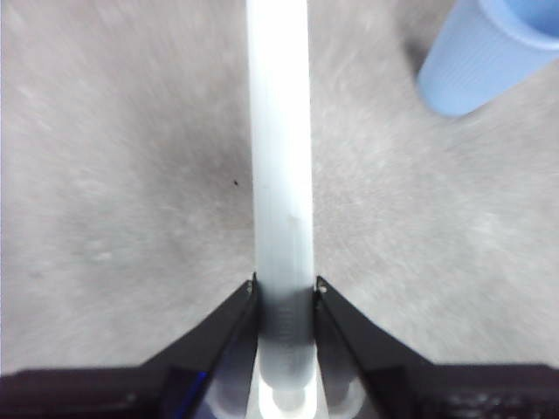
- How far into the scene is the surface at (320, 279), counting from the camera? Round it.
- About 13 centimetres
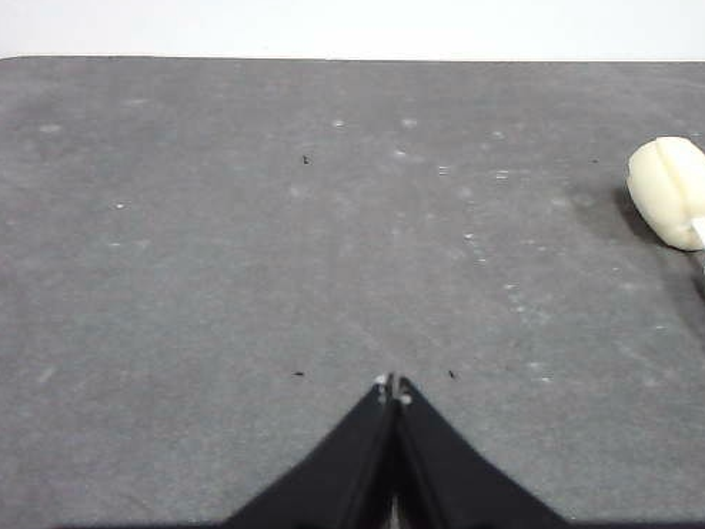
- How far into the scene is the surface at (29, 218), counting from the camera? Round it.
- About 43 centimetres
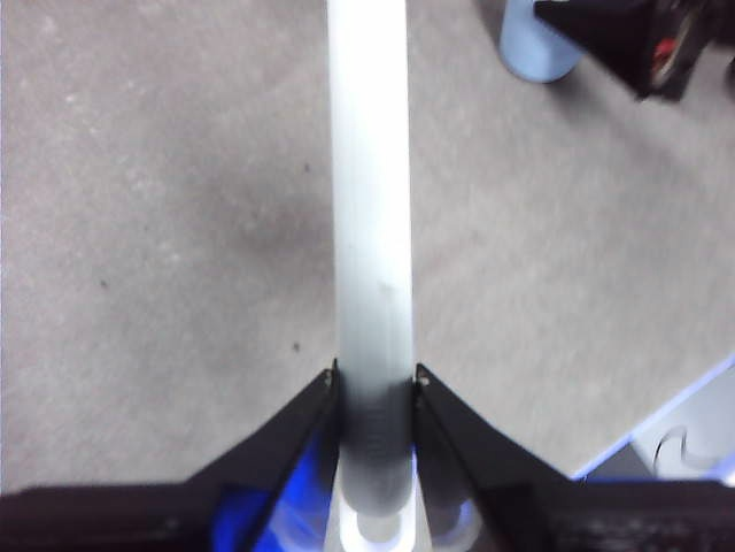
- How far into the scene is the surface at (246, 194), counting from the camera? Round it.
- About 34 centimetres
